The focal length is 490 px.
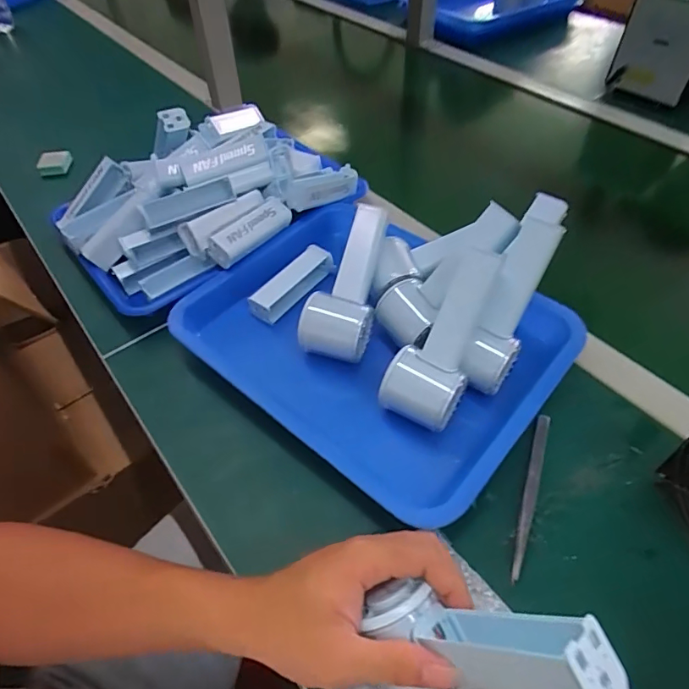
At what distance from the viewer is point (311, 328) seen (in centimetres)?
45.2

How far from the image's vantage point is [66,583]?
0.315m

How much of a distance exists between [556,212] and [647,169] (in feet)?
2.120

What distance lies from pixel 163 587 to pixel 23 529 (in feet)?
0.405

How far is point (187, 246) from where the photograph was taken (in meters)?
0.525

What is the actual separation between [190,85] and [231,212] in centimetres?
54.3

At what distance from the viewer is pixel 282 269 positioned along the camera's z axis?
521 millimetres

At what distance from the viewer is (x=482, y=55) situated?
1.055 meters

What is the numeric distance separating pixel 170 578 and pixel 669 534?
35.5 cm

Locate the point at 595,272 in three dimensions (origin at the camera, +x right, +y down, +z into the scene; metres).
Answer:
(0.624, -0.178, 1.227)

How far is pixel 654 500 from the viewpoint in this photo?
38.3 cm

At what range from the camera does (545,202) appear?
1.574ft

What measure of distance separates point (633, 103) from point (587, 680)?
35.16 inches

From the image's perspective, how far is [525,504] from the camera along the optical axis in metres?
0.373

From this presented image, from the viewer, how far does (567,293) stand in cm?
129.7

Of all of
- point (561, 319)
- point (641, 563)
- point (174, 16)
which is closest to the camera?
point (641, 563)

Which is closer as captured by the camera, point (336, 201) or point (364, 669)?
point (364, 669)

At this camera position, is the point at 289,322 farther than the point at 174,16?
No

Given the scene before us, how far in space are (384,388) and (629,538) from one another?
21.2 centimetres

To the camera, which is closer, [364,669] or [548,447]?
[364,669]

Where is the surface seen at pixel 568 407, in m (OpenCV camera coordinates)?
(0.195, 0.055, 0.430)

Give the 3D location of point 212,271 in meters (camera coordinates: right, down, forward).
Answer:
(-0.141, -0.078, 0.525)

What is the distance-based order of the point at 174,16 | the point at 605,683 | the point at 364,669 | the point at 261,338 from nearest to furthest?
1. the point at 605,683
2. the point at 364,669
3. the point at 261,338
4. the point at 174,16
